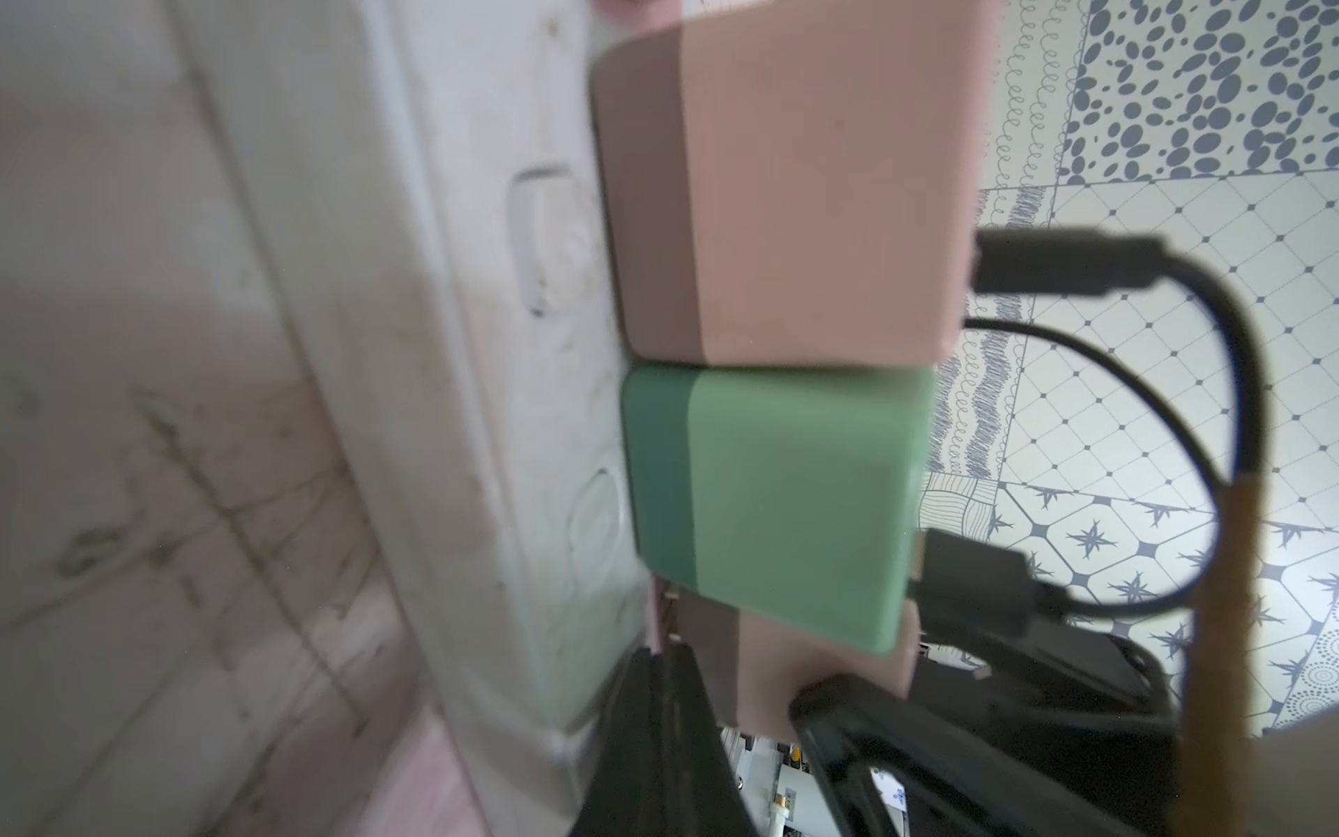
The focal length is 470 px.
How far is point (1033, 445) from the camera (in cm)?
63.9
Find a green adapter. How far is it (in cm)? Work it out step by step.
Position in the image: (774, 460)
Endpoints: (633, 508), (916, 511)
Apparent size = sqrt((916 - 633)^2 + (511 - 508)^2) = 283 px
Real size: about 4.4 cm
Distance = focal length * real size / apparent size = 470 * 4.4 / 283 = 7.3 cm
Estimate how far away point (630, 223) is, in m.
0.065
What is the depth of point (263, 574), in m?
0.060
